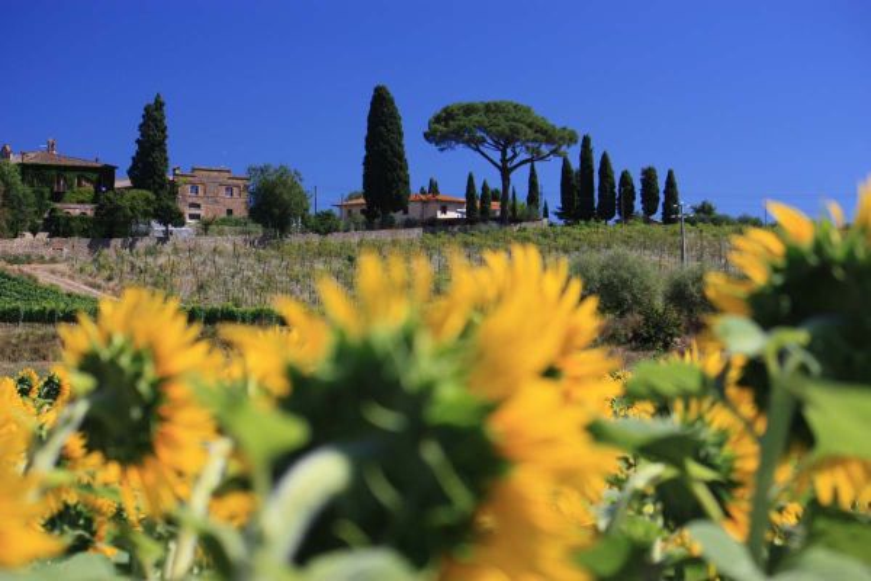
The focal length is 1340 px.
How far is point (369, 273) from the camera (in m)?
0.913
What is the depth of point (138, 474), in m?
0.934
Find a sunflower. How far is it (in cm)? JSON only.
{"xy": [456, 410], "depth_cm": 91.0}
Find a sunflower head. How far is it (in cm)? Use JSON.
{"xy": [391, 417], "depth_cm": 91.0}
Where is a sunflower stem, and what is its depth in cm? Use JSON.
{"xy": [770, 458], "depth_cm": 92.1}
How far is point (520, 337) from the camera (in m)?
0.911
